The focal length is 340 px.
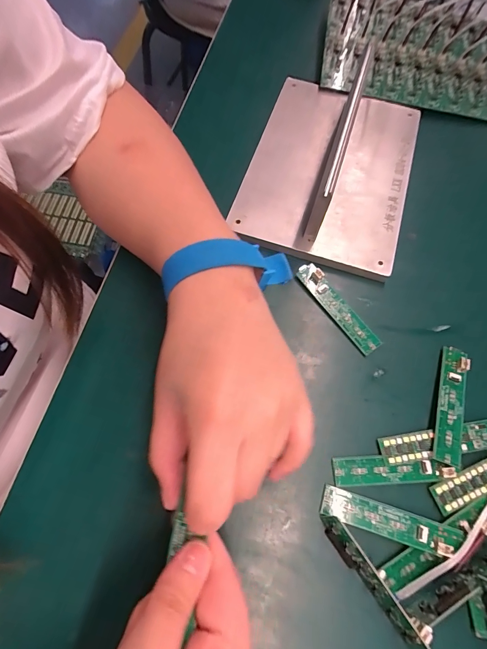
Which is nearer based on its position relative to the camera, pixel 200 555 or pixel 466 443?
pixel 200 555

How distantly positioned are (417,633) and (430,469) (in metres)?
0.086

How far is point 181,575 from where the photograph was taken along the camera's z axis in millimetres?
145

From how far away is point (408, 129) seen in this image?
32.1 cm

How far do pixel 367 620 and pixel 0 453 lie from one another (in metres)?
0.252

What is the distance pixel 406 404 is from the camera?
0.235m

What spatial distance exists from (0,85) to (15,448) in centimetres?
23.5

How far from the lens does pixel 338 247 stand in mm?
275

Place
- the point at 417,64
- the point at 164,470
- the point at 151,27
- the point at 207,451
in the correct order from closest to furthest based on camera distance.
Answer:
the point at 207,451, the point at 164,470, the point at 417,64, the point at 151,27

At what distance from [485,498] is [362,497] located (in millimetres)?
78

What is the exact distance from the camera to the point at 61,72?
0.717ft

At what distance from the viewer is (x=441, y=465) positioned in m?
0.217

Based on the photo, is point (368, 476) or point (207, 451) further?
point (368, 476)

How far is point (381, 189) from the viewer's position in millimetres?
295

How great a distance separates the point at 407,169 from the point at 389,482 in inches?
10.31

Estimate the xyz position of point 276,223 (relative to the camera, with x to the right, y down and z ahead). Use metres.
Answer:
(0.028, -0.085, 0.284)

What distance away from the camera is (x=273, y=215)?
28.7cm

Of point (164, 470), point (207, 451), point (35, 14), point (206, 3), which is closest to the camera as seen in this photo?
point (207, 451)

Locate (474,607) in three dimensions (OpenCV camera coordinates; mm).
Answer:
(134, 164, 195)

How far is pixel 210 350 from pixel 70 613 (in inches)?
6.70

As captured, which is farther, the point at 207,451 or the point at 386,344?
the point at 386,344

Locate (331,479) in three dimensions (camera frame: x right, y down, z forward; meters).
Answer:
(0.057, 0.101, 0.220)

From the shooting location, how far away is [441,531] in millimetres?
204
